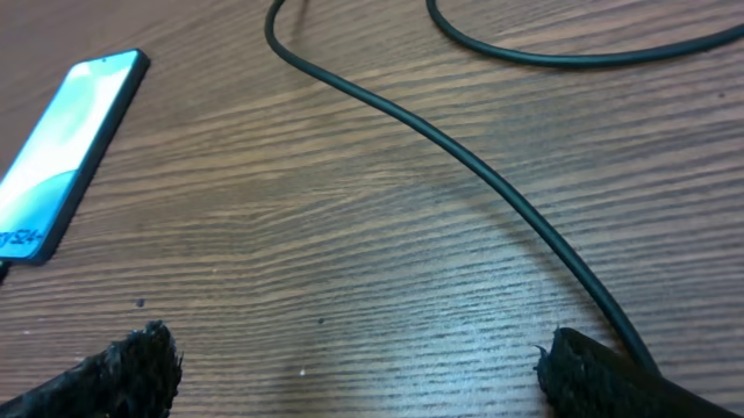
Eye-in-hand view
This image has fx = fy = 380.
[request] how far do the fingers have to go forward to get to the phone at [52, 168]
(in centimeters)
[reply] 14.9 cm
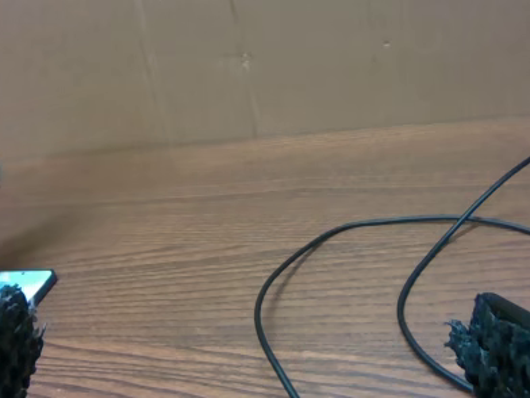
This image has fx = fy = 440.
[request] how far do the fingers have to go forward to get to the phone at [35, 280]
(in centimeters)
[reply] 25.7 cm
